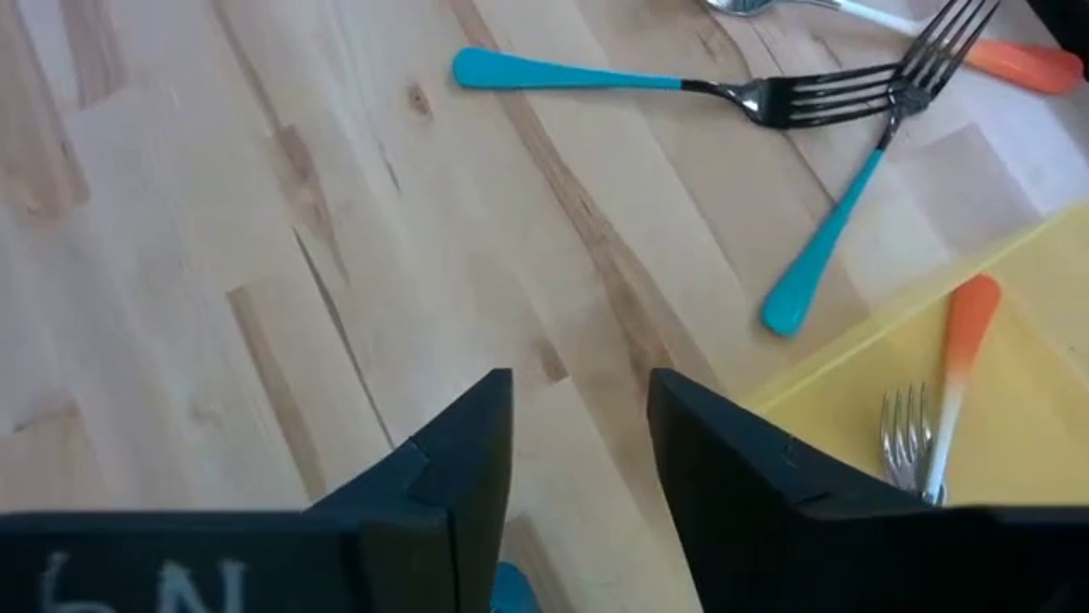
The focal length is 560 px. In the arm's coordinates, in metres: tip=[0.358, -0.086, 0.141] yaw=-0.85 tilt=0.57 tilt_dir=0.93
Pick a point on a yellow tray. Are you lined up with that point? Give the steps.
Yellow tray: at (1021, 365)
Spot straight below the gripper: (607, 410)
Error right in the image ≈ 0.177 m
Error up in the image ≈ 0.019 m
Image right, in the arm's axes = (cos(yaw), sin(yaw)) = (cos(-0.85), sin(-0.85)) = (0.660, -0.751)
Image up, in the arm's axes = (-sin(yaw), cos(yaw)) = (0.751, 0.660)
Move = error right × image right + error up × image up = 0.177 × (0.660, -0.751) + 0.019 × (0.751, 0.660) = (0.131, -0.120) m
New position = tip + move = (0.358, -0.086) + (0.131, -0.120) = (0.489, -0.206) m
Length of the move = √(0.131² + (-0.120)²) = 0.178 m
Lined up (within 0.02 m)? 0.178 ≥ 0.02, so no
